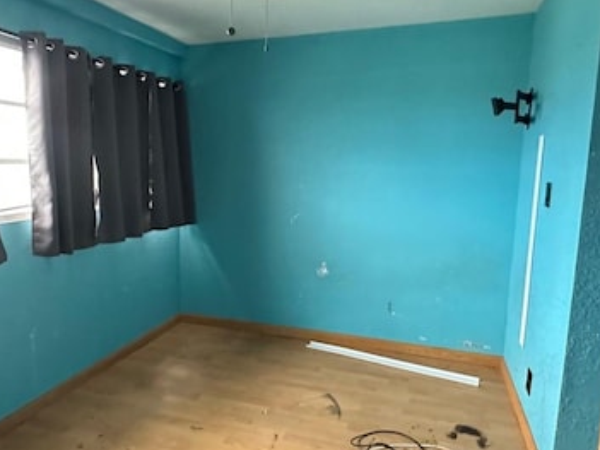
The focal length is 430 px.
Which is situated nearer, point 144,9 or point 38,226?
point 38,226

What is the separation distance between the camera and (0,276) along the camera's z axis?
2032 mm

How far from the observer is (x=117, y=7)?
8.19 feet

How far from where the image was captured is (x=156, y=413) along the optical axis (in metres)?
2.32

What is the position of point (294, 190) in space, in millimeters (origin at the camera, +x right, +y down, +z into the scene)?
(-50, -263, 3241)

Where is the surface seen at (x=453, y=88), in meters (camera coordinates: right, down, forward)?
(0.99, -0.90, 2.82)

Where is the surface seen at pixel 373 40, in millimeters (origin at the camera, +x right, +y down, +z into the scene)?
(492, -1265, 2927)

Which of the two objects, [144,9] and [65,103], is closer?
[65,103]

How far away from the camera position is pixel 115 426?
7.17 ft

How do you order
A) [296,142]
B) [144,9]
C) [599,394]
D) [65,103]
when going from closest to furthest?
1. [599,394]
2. [65,103]
3. [144,9]
4. [296,142]

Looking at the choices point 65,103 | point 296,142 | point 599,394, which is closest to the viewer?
point 599,394

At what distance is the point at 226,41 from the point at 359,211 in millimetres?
1613

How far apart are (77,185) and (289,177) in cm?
148

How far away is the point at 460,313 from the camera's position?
2991 millimetres

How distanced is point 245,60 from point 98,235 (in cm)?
167

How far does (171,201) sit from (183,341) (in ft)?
3.54

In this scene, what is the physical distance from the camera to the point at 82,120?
227 cm

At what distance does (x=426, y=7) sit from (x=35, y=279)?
8.78ft

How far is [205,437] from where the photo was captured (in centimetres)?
213

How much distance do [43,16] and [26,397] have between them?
2.00m

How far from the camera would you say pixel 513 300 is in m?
2.78

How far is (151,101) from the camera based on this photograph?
2819 millimetres

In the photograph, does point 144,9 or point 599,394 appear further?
point 144,9
